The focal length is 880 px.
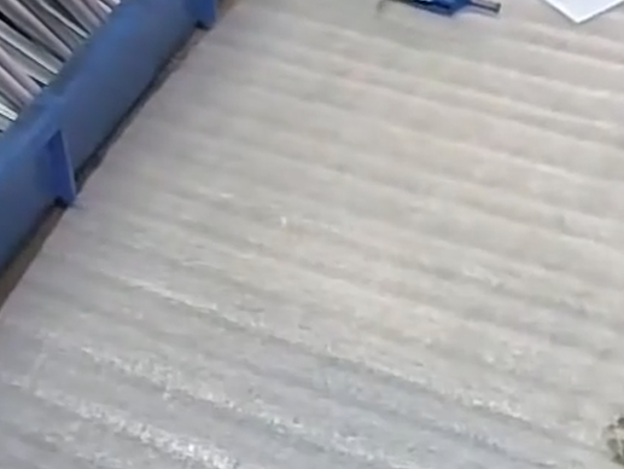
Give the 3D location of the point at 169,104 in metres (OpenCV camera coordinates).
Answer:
(-0.077, -0.071, 0.477)

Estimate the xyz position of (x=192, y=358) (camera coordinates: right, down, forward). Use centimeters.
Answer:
(-5.3, 5.5, 39.2)

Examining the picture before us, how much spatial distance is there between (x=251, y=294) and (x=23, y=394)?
0.371ft

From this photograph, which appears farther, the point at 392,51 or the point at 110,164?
the point at 392,51

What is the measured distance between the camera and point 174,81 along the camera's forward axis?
1.605ft

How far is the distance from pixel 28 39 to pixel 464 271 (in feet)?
0.770

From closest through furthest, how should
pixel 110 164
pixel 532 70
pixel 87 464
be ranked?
pixel 87 464 → pixel 110 164 → pixel 532 70

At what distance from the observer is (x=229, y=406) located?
37.7 centimetres

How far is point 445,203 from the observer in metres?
0.454

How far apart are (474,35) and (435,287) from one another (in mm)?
178

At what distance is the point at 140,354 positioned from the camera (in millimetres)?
391

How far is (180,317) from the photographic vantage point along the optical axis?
404mm

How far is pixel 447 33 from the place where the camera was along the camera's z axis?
0.529m

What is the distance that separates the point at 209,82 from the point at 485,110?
152 millimetres

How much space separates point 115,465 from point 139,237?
0.117 meters

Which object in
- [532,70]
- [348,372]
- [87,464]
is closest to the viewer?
[87,464]

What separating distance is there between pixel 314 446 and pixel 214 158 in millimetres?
164

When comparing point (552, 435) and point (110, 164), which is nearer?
point (552, 435)

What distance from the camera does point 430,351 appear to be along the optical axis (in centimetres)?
40.2

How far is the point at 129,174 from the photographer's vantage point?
0.446 m

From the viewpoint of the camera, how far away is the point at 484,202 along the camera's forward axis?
1.500 feet

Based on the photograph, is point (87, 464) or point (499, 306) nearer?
point (87, 464)

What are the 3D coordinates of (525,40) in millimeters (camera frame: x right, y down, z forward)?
(122, -111, 526)
